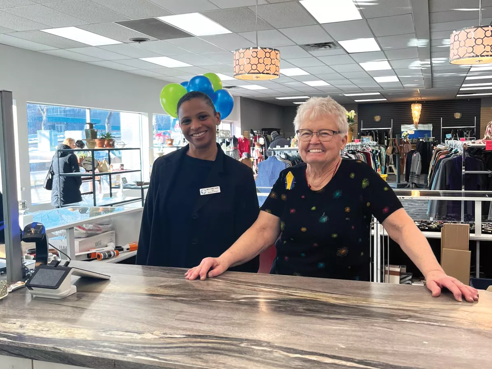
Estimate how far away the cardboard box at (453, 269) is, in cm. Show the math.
Opposite edges: (466, 250), (466, 285)
Physical size ≈ 16.4 cm
Size in the image = 285 − 250 = 35 px
Focal length ≈ 440 px
Depth = focal length × physical size ÷ size in the image = 440 × 16.4 ÷ 35 = 206.2 cm
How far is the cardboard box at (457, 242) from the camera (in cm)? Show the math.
Opposite edges: (441, 228), (441, 261)
Physical size ≈ 17.0 cm
Size in the image = 261 − 228 = 33 px
Depth = focal length × physical size ÷ size in the image = 440 × 17.0 ÷ 33 = 226.7 cm
